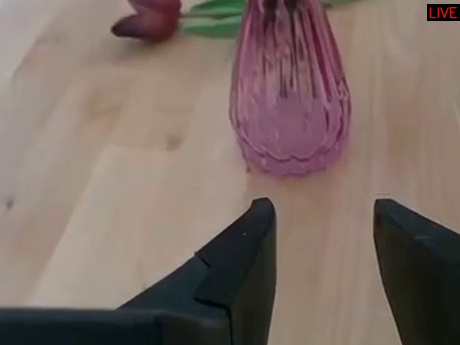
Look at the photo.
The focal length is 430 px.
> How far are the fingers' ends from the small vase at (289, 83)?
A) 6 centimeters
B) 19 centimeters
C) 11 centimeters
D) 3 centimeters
C
